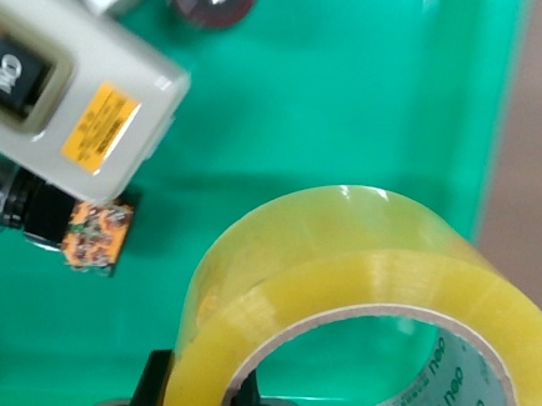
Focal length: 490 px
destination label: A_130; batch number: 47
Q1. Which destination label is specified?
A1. A_130

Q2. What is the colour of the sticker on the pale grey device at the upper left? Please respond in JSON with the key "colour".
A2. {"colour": "orange"}

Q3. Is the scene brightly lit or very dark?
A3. Brightly lit

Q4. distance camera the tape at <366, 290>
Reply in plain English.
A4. The tape at <366, 290> lies at roughly 11.8 centimeters from the camera.

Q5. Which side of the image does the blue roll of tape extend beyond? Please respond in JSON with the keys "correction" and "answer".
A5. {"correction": "The roll of tape is yellow, not blue.", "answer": "It extends beyond the bottom and right edges of the image."}

